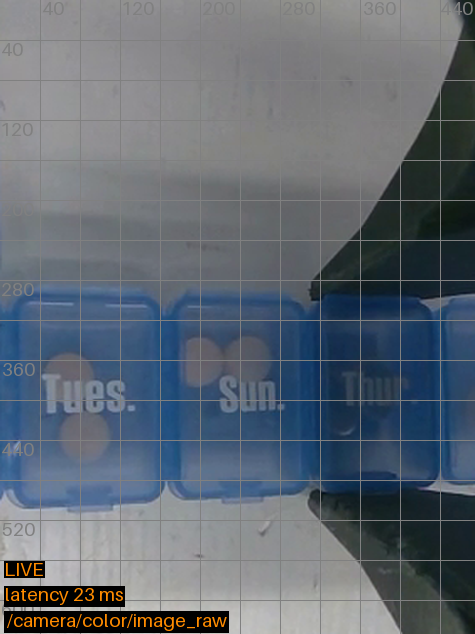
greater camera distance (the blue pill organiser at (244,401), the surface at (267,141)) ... The surface at (267,141)
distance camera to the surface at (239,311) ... 127 mm
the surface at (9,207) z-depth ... 141 mm
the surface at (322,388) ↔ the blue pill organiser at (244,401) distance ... 16 mm
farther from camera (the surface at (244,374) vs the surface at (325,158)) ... The surface at (325,158)
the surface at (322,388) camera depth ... 128 mm
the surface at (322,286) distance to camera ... 134 mm
